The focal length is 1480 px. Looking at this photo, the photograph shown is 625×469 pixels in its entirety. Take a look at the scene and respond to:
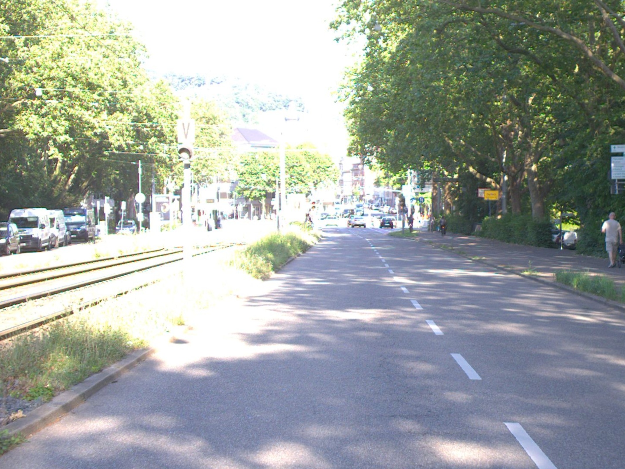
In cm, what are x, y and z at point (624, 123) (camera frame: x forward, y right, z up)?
(5546, 1172, 412)

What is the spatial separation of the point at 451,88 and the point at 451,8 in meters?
22.6

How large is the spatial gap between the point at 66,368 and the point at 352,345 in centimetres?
557

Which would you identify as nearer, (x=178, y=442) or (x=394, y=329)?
(x=178, y=442)

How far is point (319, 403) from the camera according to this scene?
12.8 meters

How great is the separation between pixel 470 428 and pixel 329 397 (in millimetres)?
2111

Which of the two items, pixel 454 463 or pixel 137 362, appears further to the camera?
pixel 137 362

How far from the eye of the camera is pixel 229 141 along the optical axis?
1043 inches

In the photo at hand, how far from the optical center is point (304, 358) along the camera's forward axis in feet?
56.1

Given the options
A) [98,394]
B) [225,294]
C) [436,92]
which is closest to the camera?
[98,394]

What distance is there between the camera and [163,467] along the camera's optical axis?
9456 mm

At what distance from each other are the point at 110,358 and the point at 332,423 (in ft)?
13.6

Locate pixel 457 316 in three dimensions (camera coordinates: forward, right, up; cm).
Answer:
(2516, 247, -138)

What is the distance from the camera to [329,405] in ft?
41.8

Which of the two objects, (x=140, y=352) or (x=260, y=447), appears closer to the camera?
(x=260, y=447)

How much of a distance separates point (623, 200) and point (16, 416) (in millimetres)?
43487

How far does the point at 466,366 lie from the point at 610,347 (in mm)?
3689

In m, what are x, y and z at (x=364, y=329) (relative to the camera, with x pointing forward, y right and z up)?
(21.70, 0.76, -1.38)

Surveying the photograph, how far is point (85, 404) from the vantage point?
12154 mm

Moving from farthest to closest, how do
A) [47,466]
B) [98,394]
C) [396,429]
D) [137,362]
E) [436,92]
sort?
[436,92] → [137,362] → [98,394] → [396,429] → [47,466]

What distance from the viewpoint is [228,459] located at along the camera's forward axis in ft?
32.0

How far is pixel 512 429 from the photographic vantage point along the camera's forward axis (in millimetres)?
11295

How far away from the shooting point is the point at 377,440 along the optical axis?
34.8 ft
